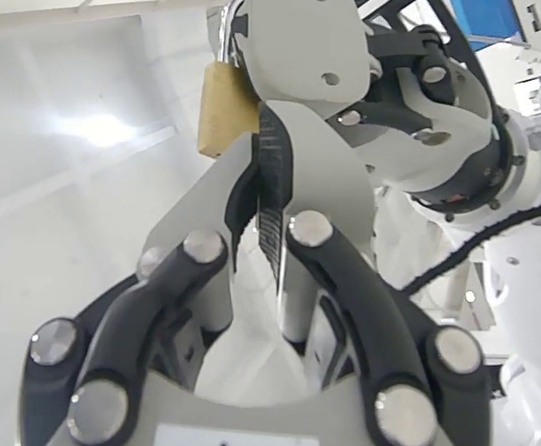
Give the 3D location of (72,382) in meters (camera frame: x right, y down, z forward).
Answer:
(-0.034, 0.028, 0.076)

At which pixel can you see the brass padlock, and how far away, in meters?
(225, 112), 0.142 meters

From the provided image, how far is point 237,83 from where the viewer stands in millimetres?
145

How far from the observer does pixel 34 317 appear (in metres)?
2.70

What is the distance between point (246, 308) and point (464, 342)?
421.8 cm

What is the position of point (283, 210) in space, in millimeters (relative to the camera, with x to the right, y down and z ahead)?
(5, -3, 107)

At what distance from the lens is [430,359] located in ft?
0.26

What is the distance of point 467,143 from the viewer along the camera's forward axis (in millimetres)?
200

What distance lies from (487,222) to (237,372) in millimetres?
4002

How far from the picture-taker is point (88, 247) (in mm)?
3075

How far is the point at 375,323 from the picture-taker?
0.08 meters

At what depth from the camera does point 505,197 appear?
0.27m

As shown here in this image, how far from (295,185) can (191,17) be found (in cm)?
418.1

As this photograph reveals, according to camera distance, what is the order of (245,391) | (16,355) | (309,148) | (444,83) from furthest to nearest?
1. (245,391)
2. (16,355)
3. (444,83)
4. (309,148)

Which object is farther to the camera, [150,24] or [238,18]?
[150,24]

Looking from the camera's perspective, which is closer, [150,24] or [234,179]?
[234,179]

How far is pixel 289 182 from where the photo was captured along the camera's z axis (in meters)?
0.11

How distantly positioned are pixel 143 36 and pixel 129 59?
26.6 centimetres
